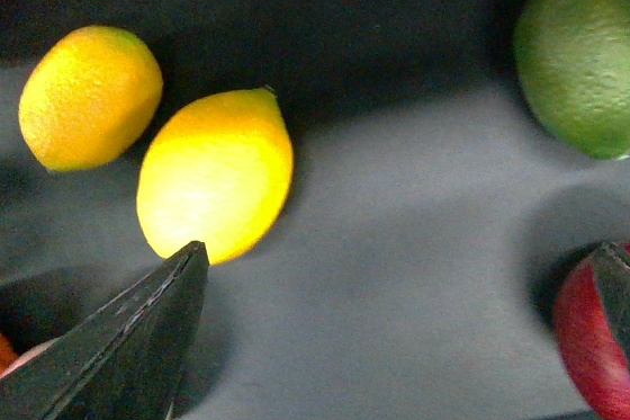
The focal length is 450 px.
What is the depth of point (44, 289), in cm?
25.6
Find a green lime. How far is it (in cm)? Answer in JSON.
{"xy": [587, 64], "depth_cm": 18.2}
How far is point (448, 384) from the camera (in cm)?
23.3
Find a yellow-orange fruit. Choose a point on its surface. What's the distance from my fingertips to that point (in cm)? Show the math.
Where the fingertips would meet: at (395, 259), depth: about 10.0 cm
Yellow-orange fruit: at (91, 98), depth: about 20.3 cm
Forward = object depth - fingertip depth = 20.3 - 10.0 = 10.3 cm
Right of the fingertips: about -13.1 cm
Down from the fingertips: about -5.0 cm
Total distance = sqrt(forward^2 + right^2 + down^2) = sqrt(10.3^2 + (-13.1)^2 + (-5.0)^2) = 17.4 cm
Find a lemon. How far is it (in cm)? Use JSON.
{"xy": [215, 176], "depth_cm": 18.5}
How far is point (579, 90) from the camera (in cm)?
18.4
